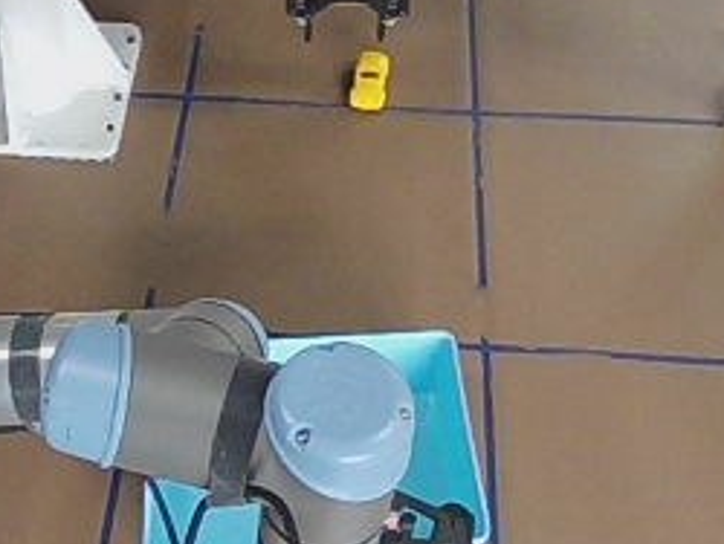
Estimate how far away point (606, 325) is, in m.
1.257
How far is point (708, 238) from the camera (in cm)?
133.7
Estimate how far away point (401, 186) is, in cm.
138.8
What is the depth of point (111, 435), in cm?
55.4
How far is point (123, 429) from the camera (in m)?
0.551
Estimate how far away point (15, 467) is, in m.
1.145
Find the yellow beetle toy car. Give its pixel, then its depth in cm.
(369, 94), 145.9 cm
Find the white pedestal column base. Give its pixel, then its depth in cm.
(24, 65), 137.3 cm
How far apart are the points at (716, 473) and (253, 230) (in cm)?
60.9
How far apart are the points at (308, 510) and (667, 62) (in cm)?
121.8
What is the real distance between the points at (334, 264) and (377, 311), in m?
0.088
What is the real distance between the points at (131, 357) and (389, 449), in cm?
14.2
